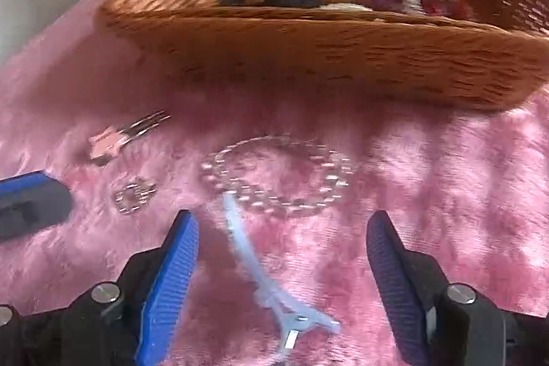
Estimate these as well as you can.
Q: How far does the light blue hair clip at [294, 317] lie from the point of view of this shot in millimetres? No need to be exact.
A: Approximately 124 mm.
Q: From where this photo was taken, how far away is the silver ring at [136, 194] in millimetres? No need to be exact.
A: 181 mm from the camera.
